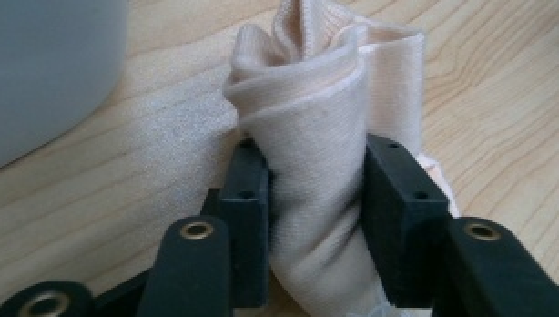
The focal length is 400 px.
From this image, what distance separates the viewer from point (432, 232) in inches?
2.84

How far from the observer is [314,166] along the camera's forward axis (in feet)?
0.27

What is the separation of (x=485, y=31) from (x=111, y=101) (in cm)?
16.1

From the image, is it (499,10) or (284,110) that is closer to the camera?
(284,110)

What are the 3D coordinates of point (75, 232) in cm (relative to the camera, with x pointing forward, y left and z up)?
(9.8, 5.0, -1.8)

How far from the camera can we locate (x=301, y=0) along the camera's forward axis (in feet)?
0.29

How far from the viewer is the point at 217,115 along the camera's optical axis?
0.400ft

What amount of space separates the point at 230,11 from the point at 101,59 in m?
0.06

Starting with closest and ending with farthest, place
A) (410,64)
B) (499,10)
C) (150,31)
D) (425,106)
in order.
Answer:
(410,64), (150,31), (425,106), (499,10)

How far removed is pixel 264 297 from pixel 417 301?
2.9 cm

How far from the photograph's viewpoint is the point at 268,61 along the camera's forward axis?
0.298 feet

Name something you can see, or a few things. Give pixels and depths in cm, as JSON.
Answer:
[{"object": "sock", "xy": [319, 137], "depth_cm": 8.1}]

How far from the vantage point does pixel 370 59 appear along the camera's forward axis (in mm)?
93

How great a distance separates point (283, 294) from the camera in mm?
107

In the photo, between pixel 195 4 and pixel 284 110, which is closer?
pixel 284 110

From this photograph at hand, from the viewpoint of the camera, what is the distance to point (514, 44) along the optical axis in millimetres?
179

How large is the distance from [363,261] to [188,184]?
52mm

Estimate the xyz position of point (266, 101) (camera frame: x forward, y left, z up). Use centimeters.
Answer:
(8.1, 0.3, 1.2)
